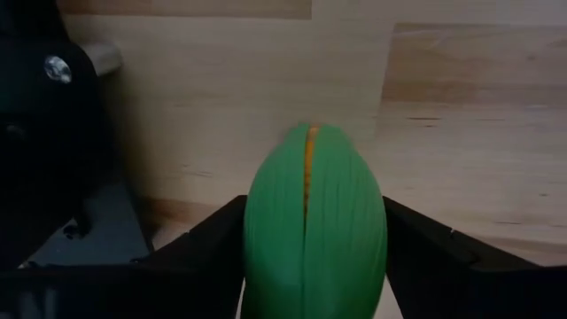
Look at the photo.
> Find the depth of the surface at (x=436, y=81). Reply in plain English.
Close to 11.2 centimeters.
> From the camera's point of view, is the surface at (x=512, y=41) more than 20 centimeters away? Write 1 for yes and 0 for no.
0
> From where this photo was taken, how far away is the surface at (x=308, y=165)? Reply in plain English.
8.7 centimeters.
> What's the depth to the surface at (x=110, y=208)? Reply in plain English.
Approximately 14.2 centimeters.
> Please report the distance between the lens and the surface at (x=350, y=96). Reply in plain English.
Roughly 11.9 centimeters.
